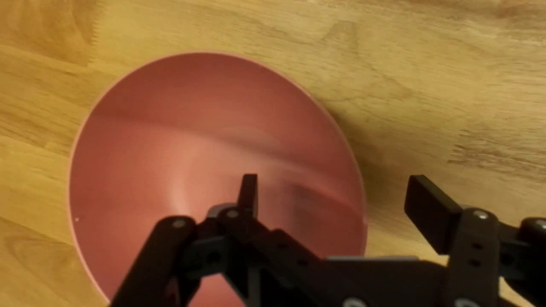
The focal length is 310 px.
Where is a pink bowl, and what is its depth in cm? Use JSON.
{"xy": [203, 120], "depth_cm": 22.3}
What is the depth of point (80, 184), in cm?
19.1
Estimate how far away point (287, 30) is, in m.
0.209
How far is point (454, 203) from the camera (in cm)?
12.9
